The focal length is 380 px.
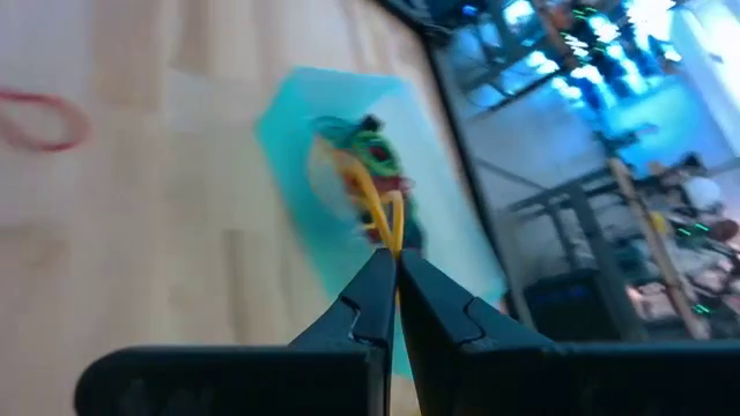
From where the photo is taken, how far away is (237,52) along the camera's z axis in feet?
1.120

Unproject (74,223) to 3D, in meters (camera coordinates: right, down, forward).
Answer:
(-0.159, 0.009, 0.203)

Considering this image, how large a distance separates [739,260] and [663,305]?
1.710 ft

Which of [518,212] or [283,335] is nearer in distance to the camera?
[283,335]

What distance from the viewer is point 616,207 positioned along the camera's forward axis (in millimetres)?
2715

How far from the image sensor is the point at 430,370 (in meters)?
0.077

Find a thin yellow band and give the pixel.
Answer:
(384, 220)

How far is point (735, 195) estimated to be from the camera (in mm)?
2993

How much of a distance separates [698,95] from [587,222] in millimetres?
1577

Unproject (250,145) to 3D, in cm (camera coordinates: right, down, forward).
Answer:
(-9.7, -5.1, 31.1)

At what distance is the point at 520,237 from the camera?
2.927 m

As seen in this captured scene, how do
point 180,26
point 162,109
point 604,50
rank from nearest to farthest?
1. point 162,109
2. point 180,26
3. point 604,50

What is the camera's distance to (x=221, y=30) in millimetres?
338

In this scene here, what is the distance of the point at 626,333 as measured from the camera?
221.6 cm

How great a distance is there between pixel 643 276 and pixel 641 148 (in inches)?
61.97

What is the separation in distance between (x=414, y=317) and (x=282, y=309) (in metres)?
0.208

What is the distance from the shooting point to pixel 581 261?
275.5 cm

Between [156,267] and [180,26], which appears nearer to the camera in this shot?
[156,267]
